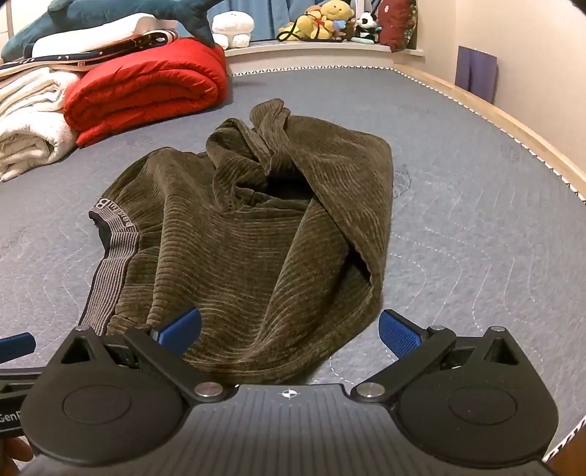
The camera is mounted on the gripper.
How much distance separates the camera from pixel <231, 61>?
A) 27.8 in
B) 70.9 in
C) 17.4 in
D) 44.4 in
D

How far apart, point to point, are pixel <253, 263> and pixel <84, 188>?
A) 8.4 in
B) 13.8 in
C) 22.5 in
C

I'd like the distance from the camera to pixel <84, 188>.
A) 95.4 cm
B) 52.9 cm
B

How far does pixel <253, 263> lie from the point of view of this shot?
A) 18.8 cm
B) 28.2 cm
B

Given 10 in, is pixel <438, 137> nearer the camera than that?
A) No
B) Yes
A

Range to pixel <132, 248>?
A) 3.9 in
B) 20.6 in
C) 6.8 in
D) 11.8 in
D

